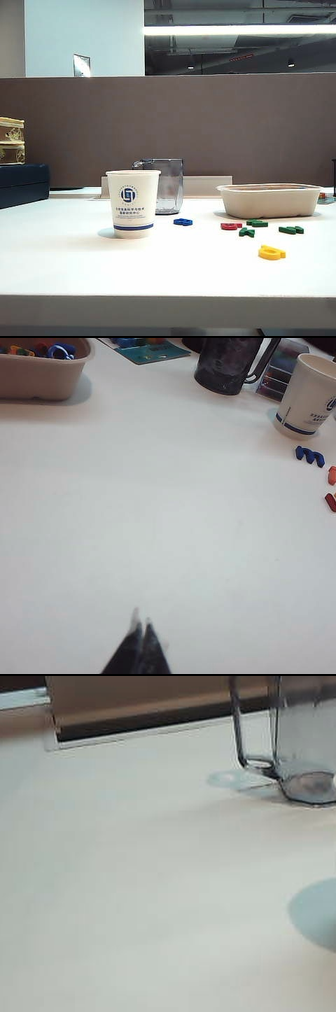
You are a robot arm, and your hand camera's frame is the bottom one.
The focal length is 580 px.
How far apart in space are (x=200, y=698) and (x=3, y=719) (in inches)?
8.92

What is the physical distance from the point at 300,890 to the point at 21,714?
469 millimetres

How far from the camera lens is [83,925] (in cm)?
35.1

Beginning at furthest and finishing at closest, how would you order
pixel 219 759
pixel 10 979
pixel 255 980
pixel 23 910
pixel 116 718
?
pixel 116 718 → pixel 219 759 → pixel 23 910 → pixel 10 979 → pixel 255 980

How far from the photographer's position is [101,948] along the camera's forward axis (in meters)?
0.331

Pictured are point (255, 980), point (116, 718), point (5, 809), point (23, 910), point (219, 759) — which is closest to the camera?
point (255, 980)

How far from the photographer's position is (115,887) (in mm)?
382

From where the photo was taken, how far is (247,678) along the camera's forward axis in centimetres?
70.7

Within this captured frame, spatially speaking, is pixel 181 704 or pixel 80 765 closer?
pixel 80 765

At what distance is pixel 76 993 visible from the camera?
302 millimetres

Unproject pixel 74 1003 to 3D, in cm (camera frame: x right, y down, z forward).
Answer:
(-4.7, 8.1, 29.5)

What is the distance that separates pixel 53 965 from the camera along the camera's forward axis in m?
0.323

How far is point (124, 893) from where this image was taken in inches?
14.75

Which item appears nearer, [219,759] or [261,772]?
[261,772]

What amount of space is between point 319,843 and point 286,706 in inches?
3.90

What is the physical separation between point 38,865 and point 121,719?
0.982 feet

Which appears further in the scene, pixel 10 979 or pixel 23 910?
pixel 23 910

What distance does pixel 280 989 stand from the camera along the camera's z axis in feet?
0.943

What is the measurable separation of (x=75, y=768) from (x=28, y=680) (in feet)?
0.675

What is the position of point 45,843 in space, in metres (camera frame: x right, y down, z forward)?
(-0.090, 0.000, 0.443)

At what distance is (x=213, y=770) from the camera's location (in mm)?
525

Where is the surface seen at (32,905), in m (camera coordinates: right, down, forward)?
(-0.085, 0.039, 0.374)

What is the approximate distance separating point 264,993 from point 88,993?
9.0 cm
